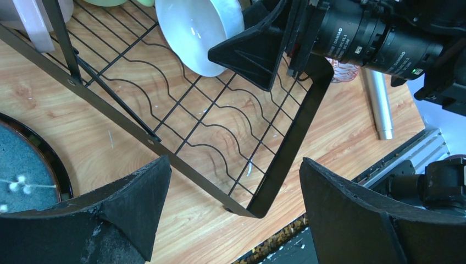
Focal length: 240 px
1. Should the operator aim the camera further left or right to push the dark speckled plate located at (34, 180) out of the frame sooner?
right
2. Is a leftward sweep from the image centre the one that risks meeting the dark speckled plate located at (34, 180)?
yes
